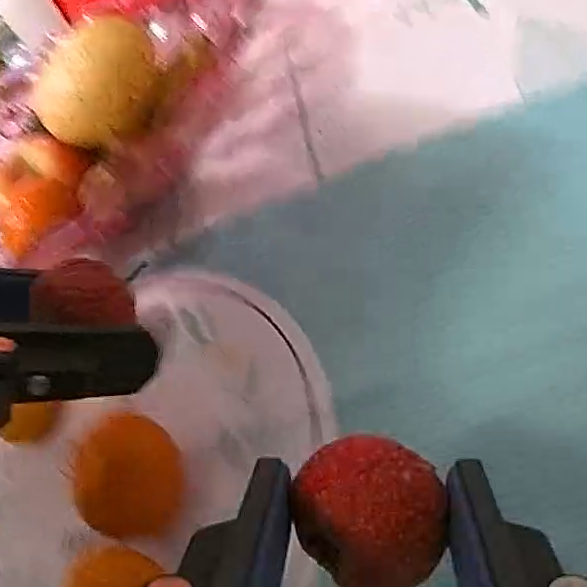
**width of the small red fruit @ (x=367, y=501)? Tell me briefly.**
roughly 0.032 meters

